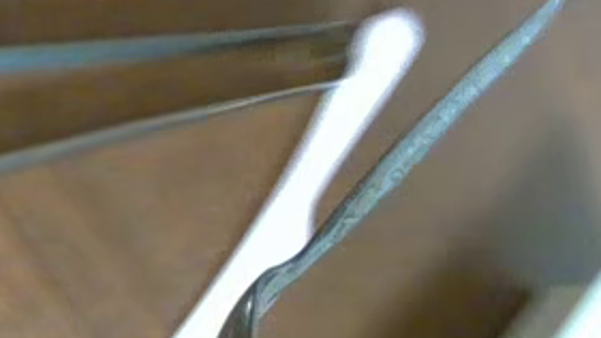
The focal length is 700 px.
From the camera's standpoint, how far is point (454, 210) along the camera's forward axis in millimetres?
331

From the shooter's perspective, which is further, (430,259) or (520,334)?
(520,334)

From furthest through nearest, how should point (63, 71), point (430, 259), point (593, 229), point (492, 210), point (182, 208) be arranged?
point (593, 229), point (492, 210), point (430, 259), point (182, 208), point (63, 71)

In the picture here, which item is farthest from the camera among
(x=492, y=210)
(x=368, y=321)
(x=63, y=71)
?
(x=492, y=210)

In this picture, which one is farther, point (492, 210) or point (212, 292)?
point (492, 210)

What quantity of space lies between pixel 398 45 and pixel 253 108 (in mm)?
79

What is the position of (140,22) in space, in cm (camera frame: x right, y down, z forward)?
(-5.3, -4.8, 23.1)

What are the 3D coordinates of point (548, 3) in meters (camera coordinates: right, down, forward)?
(0.123, -0.082, 0.376)

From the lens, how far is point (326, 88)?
0.923ft

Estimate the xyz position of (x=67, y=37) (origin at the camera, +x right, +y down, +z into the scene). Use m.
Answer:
(-0.073, -0.041, 0.215)

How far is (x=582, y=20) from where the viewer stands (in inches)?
15.58

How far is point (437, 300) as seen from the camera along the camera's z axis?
0.324m

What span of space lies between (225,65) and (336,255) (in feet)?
0.293

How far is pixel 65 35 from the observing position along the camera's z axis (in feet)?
0.704

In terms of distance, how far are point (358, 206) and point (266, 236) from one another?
4.9cm

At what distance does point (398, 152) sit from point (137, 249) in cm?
12.9

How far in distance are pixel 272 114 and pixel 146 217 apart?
0.065 metres

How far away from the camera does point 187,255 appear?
24.0 centimetres

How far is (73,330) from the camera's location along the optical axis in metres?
0.213

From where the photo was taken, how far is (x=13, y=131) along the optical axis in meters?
0.203

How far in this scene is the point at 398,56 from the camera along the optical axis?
305mm

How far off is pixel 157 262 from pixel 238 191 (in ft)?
0.136
